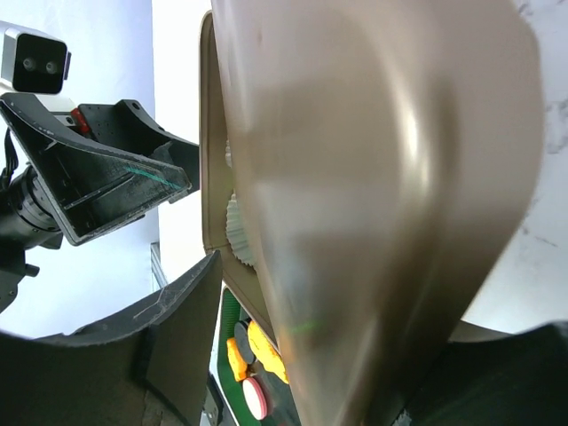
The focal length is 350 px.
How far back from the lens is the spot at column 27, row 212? 271 mm
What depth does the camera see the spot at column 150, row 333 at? 71 mm
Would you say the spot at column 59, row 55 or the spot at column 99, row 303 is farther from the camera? the spot at column 99, row 303
